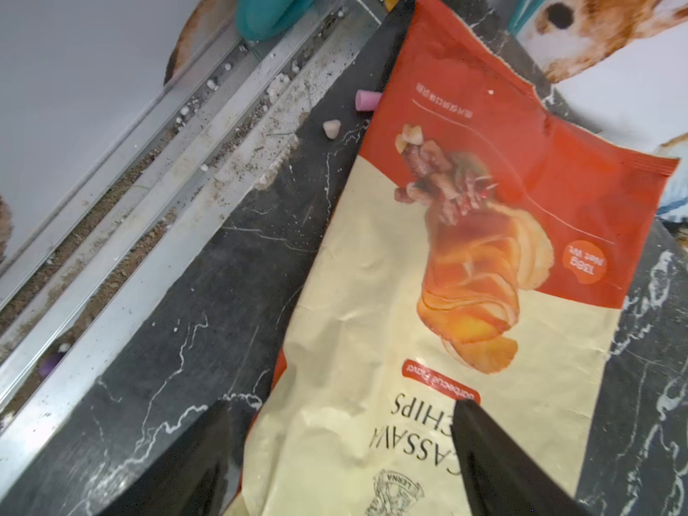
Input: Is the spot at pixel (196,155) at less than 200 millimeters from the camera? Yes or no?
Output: yes
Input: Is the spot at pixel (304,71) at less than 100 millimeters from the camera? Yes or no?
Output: no
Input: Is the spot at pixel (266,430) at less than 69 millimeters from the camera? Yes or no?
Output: no
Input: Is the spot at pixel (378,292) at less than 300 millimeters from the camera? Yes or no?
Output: yes
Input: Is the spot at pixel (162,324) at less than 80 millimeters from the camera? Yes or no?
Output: no
